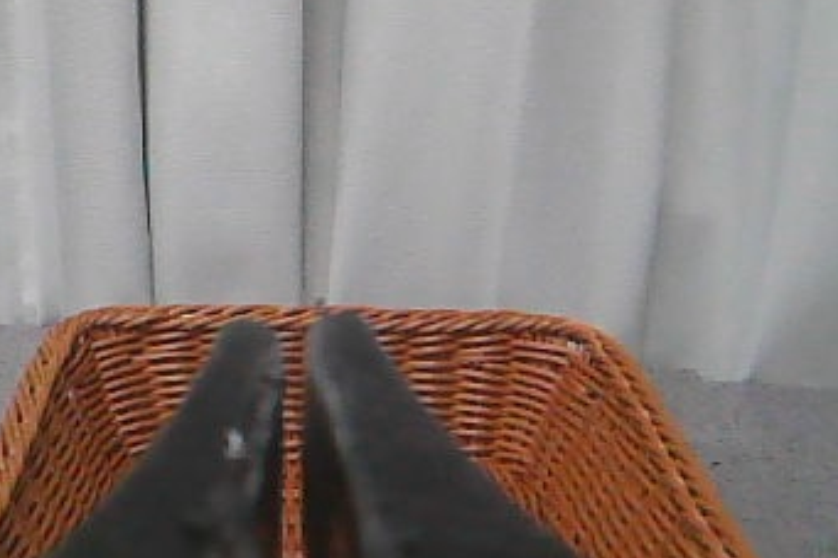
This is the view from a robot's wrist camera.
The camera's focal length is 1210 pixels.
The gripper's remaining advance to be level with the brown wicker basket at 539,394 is 0.348 m.
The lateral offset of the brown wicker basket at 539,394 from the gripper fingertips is 0.112 m to the right.
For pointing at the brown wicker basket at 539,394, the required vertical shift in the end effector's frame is down.
